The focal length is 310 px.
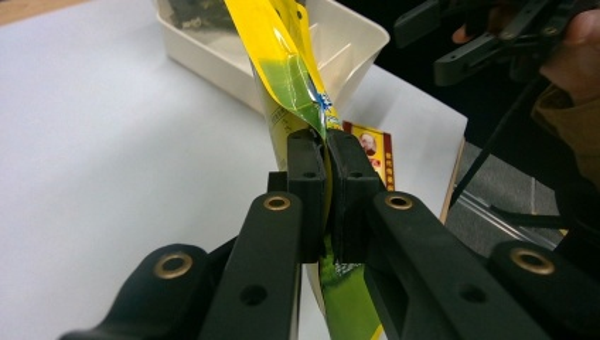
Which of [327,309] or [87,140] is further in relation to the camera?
[87,140]

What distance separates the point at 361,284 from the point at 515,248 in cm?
4.9

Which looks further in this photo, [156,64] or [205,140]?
[156,64]

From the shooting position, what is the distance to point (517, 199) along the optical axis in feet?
4.763

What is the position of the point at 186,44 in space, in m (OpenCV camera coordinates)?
(-0.122, -0.135, 0.328)

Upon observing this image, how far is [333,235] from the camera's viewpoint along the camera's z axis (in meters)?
0.093

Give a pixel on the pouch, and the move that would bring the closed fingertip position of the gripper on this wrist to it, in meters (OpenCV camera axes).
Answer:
(286,67), offset (-0.010, -0.035, 0.010)

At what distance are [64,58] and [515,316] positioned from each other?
16.71 inches

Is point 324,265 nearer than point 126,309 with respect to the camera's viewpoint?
No

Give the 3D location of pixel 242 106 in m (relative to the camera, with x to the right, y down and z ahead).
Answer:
(-0.066, -0.072, 0.352)

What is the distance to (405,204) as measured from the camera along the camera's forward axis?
0.076m

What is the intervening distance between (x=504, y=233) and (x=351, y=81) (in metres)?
1.326

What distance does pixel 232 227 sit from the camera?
0.860ft

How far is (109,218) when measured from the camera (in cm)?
23.9

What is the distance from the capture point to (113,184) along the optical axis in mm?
257

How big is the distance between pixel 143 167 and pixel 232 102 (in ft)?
0.412

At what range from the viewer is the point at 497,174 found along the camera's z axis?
4.974 feet

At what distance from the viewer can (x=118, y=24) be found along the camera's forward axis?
38.4cm
